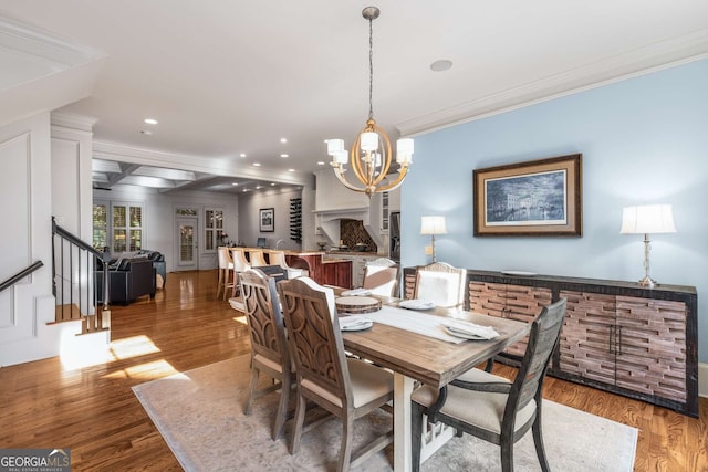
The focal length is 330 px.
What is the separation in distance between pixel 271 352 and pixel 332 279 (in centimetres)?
404

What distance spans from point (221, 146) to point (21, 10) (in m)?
3.41

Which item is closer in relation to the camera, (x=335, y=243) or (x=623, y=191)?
(x=623, y=191)

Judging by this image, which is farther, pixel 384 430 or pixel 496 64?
pixel 496 64

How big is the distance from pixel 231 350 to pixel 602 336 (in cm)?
346

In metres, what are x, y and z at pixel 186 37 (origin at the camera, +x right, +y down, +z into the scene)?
(-1.24, -1.47, 2.47)

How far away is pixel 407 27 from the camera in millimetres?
2354

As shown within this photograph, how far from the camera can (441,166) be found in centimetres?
411

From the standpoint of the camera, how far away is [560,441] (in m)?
2.04

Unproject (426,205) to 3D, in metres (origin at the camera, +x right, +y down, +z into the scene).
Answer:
(0.93, -0.40, 4.28)

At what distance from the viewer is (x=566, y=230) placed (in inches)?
123

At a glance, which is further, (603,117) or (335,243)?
(335,243)

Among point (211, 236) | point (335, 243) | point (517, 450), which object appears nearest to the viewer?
point (517, 450)

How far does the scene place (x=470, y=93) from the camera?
3469 millimetres

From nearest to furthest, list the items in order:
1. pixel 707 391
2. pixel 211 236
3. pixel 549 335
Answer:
pixel 549 335
pixel 707 391
pixel 211 236

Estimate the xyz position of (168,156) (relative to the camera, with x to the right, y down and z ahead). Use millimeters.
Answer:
(-3323, -1429, 5988)

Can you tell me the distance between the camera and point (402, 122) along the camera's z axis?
4340 mm

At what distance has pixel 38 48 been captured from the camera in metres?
2.50

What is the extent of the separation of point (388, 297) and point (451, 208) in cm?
180

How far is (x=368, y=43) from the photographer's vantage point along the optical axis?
254 cm

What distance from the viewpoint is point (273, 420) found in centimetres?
229

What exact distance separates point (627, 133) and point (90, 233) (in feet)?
20.2

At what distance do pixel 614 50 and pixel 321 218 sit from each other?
6189mm
